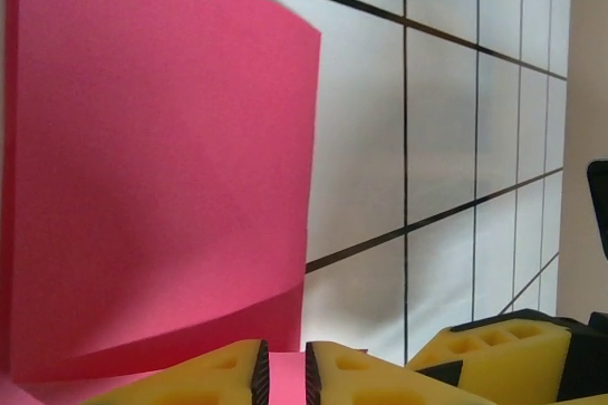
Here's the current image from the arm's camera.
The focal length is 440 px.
Measured left/right from the fingertips, the paper @ (161, 83) sits 1.3 inches to the left.
Seen from the wrist camera, the paper @ (161, 83) sits off the gripper axis vertically, at 1.9 inches up.
Measured along the approach axis, the fingertips are short of the paper @ (161, 83) by 1.8 inches.
